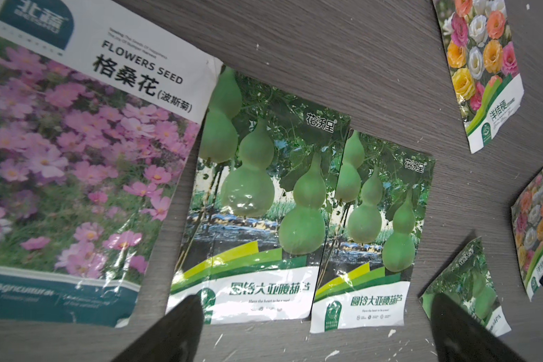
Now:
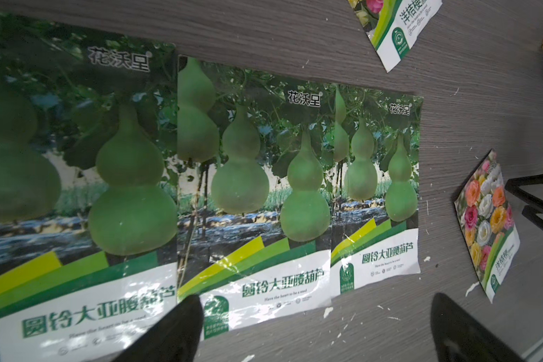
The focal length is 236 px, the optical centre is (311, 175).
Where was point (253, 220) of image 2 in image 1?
[364, 248]
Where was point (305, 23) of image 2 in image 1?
[426, 111]
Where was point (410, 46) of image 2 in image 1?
[492, 137]
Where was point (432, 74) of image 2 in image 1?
[502, 160]
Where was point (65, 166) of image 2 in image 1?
[277, 187]
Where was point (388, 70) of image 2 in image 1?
[472, 152]
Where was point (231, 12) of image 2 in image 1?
[386, 99]
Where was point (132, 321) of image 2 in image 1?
[282, 301]
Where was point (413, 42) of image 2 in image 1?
[494, 134]
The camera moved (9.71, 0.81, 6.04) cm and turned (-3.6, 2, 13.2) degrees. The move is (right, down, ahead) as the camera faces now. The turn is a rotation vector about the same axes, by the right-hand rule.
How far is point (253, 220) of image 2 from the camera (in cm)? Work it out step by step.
Match in image 1: (364, 248)
Lens distortion: small
Without the rotation = (364, 248) rotated by (3.6, -2, -13.2) degrees = (368, 219)
Disparity in x = 368 - 253 = 115 px
Pixels from centre = 368 - 311 = 57 px
Depth = (focal length · move right - pixels from centre · move ahead) / disparity = (236 · 9.71 - 57 · 6.04) / 115 = (2291.56 - 344.28) / 115 = 1947.28 / 115 = 16.9 cm
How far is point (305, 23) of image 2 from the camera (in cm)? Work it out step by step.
Match in image 1: (426, 111)
Lens distortion: small, but non-square pixels can throw off triangulation
Estimated depth ≈ 18.3 cm
